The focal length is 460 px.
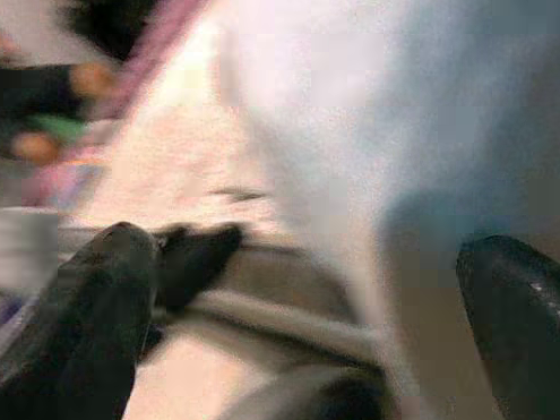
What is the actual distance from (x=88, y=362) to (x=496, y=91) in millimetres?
85

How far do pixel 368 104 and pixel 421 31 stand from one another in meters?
0.017

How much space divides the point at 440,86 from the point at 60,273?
0.077 metres

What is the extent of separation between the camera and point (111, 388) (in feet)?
0.231

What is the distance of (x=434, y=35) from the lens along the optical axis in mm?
92

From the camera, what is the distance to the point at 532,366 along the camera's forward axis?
7.2 cm

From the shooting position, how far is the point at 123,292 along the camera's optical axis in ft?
0.245

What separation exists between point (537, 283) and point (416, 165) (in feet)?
0.103

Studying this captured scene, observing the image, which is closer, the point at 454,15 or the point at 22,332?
the point at 22,332

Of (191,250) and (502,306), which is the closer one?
(502,306)

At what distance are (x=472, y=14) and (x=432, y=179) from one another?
0.032m

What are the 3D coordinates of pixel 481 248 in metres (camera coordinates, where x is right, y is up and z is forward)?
(0.038, -0.007, 0.087)

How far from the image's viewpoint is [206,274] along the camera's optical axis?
270 millimetres

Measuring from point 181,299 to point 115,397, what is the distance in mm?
198

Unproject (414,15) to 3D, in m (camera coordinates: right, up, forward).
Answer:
(0.027, 0.039, 0.093)

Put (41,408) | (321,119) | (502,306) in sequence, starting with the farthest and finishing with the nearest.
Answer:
1. (321,119)
2. (502,306)
3. (41,408)

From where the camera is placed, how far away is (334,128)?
10.3 cm

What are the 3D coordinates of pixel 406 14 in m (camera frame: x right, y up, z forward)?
(0.026, 0.039, 0.094)

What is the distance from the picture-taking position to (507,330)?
79mm

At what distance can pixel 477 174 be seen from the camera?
0.292ft

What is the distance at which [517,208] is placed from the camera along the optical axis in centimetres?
9.1

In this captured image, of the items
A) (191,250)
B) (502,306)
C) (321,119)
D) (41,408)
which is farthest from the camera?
(191,250)

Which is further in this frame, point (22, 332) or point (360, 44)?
point (360, 44)
